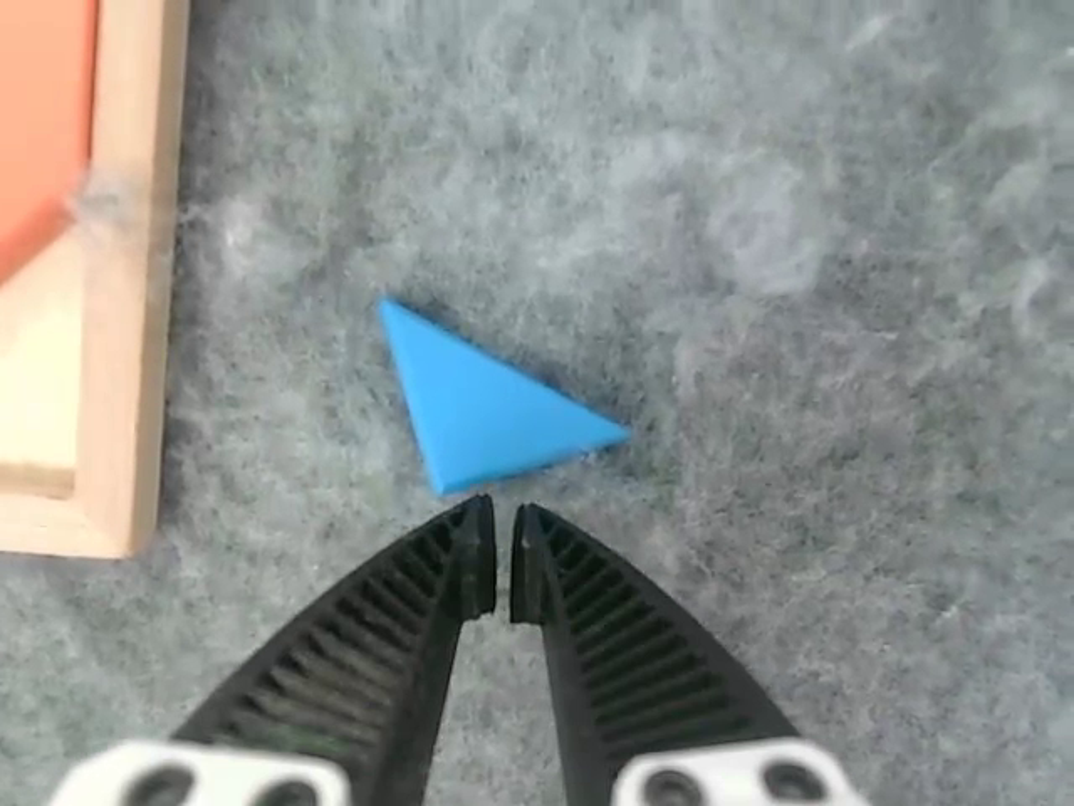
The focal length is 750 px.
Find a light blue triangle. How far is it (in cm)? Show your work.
Position in the image: (479, 412)
Opposite edges: (435, 492), (507, 363)
Apparent span = √((507 - 435)² + (492 - 363)²) = 148 px
True span ≈ 2.4 cm
Distance from the camera = focal length × true span / apparent span = 750 × 2.4 / 148 = 12.2 cm
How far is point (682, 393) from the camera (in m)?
0.14
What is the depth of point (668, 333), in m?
0.13
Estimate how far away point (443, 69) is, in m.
0.13
